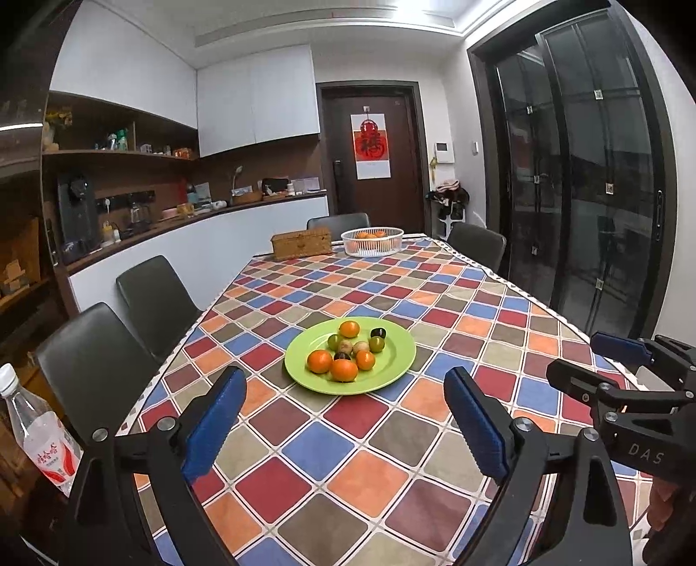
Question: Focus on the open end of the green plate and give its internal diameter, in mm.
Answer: 195

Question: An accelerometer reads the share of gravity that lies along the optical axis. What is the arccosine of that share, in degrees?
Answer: 69

